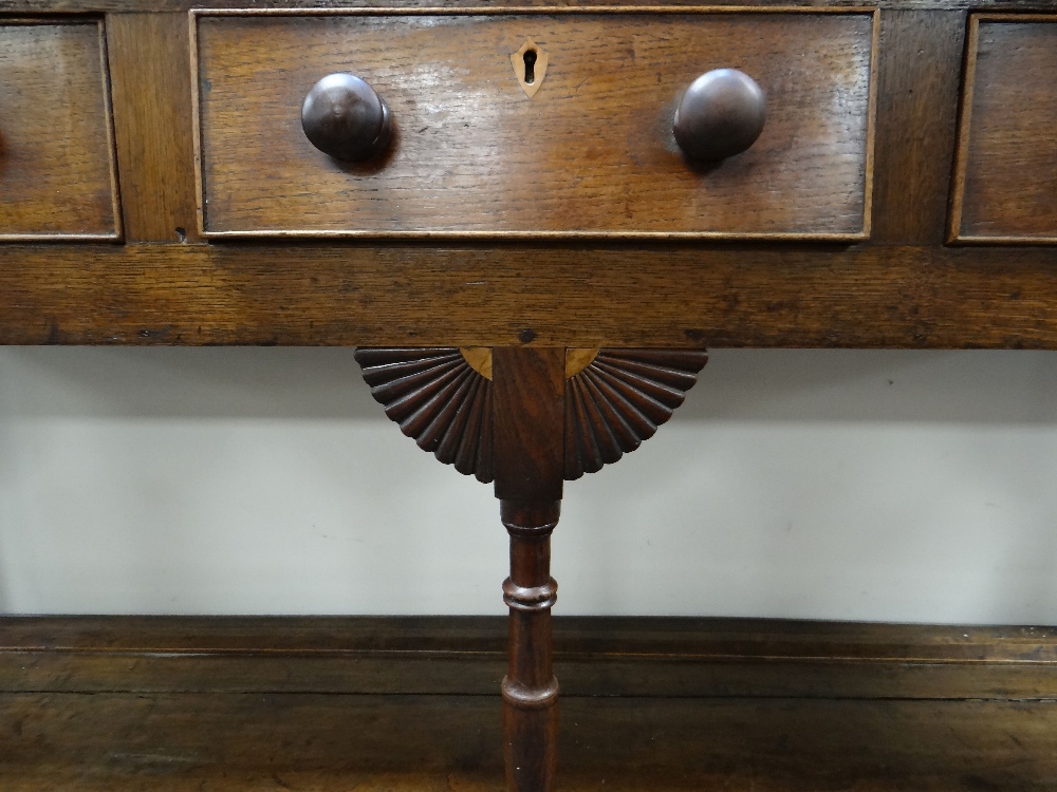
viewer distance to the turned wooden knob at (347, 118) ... 0.567 metres
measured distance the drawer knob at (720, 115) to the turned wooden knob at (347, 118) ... 0.210 metres
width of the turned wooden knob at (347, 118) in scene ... 0.046 metres
